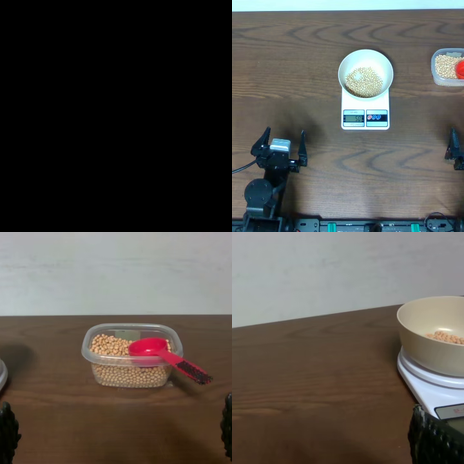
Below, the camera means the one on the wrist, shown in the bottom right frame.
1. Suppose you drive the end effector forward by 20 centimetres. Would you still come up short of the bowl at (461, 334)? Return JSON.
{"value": true}
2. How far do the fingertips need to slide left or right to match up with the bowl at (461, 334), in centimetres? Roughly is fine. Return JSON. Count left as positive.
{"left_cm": -24}
